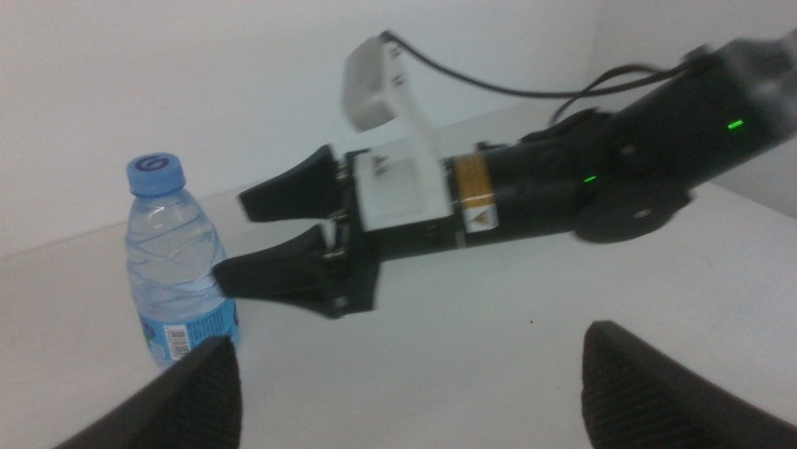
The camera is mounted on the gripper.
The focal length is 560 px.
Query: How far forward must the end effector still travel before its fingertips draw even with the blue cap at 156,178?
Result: 24.1 centimeters
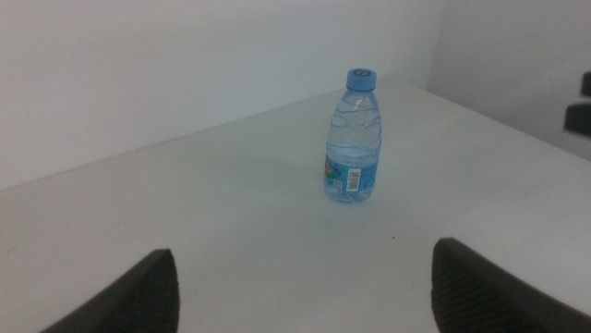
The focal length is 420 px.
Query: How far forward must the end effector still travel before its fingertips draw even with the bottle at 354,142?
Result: 35.4 centimeters
